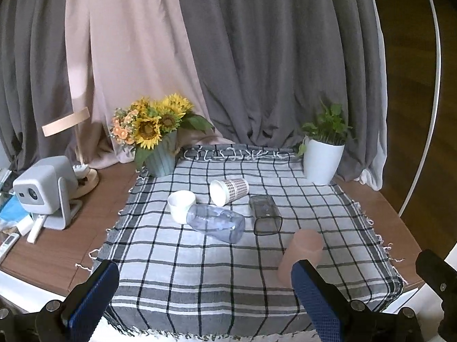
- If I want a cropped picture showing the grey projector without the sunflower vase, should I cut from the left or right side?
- Right
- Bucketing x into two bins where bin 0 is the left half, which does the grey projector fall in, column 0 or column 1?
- Column 0
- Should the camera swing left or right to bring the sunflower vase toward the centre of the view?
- Left
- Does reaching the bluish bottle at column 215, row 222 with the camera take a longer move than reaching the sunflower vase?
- No
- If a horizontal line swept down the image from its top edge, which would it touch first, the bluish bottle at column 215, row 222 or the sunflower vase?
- The sunflower vase
